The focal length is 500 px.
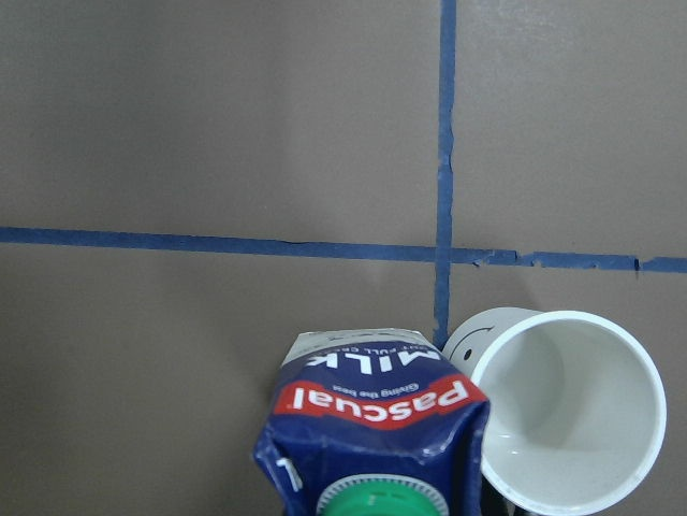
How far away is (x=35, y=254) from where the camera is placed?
31.0 centimetres

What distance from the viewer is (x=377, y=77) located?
1.046 feet

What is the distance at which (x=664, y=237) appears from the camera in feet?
1.059

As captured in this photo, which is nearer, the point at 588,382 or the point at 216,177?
the point at 588,382

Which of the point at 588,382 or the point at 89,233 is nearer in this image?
the point at 588,382

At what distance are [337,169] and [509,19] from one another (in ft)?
0.486

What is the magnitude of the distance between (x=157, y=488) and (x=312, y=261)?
170 mm

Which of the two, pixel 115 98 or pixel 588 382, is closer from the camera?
pixel 588 382

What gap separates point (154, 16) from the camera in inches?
12.43

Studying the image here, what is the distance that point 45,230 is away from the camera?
31.1 cm

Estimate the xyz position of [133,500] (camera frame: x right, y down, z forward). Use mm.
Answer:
(-130, 148, 308)

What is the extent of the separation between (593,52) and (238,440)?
1.103ft

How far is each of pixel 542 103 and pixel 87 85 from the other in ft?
0.950

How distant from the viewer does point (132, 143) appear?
0.314 m

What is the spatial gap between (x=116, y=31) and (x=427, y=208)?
0.226 metres

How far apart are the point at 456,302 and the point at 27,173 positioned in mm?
281

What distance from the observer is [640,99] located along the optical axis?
12.76 inches

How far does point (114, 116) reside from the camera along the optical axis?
12.34 inches

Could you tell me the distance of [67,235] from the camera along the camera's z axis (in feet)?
1.020

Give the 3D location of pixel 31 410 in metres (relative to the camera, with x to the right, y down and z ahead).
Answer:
(-0.193, 0.092, 0.308)

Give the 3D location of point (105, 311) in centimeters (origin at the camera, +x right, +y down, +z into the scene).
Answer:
(-14.8, 3.1, 31.0)
